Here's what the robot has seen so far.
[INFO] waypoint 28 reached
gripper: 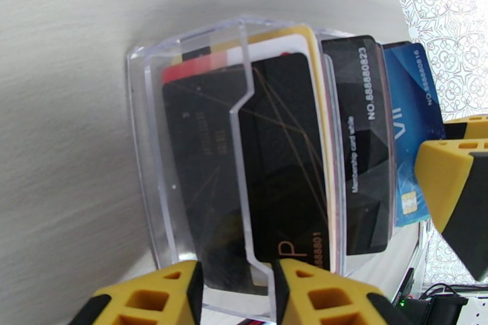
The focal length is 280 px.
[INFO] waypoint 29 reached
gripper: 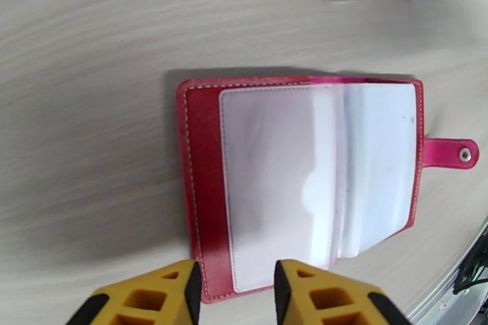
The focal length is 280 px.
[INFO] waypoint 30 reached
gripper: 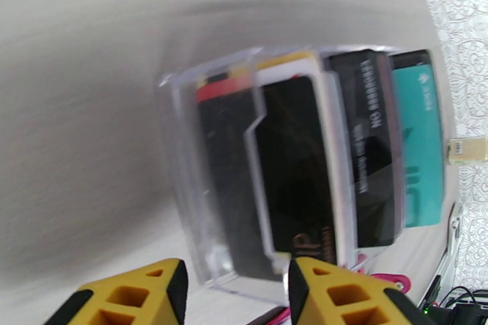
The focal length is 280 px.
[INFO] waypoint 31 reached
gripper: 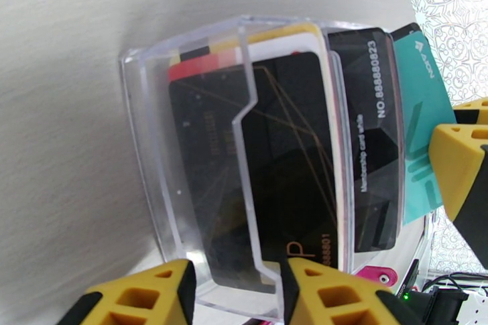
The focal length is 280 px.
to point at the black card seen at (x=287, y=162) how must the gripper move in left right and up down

Move 1.5 centimeters right and 4.2 centimeters up.

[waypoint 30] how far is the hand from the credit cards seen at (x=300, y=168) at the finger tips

Close to 4.6 centimeters.

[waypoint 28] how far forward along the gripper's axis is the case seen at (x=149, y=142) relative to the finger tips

Close to 3.4 centimeters.

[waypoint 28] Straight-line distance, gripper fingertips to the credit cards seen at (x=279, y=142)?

I'd put it at 5.1 centimeters.

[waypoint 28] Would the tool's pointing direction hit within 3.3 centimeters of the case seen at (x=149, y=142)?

Nope.

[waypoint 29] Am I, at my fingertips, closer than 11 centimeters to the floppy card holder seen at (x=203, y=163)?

Yep.

